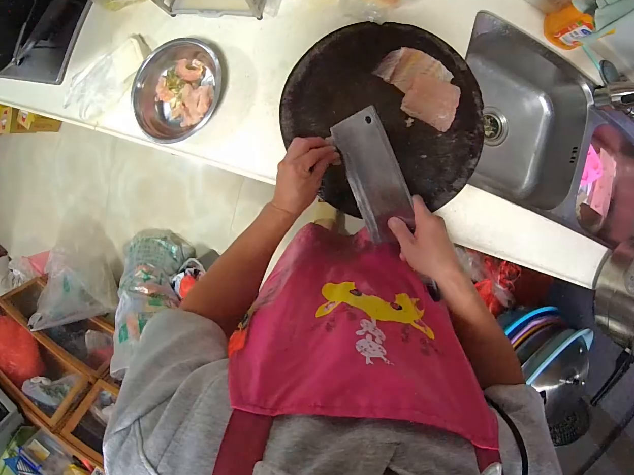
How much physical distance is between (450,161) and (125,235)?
165.0cm

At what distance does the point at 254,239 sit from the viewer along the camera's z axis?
44.5 cm

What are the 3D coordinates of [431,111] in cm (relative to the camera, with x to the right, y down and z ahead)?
(19.0, -21.2, 47.0)

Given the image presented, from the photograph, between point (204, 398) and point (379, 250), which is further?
point (379, 250)

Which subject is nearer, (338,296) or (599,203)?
(338,296)

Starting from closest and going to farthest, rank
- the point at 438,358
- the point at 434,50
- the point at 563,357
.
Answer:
the point at 438,358 → the point at 434,50 → the point at 563,357

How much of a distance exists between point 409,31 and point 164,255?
1322 mm

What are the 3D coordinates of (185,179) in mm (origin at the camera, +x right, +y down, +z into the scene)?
(-685, -289, 1494)

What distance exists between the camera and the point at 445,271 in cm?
39.4

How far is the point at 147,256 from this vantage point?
1278 millimetres

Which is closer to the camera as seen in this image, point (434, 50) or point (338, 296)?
point (338, 296)

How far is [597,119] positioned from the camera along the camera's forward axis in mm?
519

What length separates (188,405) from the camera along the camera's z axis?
210 millimetres

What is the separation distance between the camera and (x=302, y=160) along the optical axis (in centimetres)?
46.6

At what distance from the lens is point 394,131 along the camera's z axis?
50.3 centimetres

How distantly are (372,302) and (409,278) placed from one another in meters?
0.13

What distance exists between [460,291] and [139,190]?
1.64m

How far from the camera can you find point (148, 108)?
1.764 feet

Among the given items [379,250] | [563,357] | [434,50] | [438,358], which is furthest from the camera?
[563,357]

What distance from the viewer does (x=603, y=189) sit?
0.66 meters

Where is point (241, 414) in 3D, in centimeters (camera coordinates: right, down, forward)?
(-6.0, 13.4, 20.5)

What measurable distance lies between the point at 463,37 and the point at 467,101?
14.4 cm

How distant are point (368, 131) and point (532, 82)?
25.98 inches
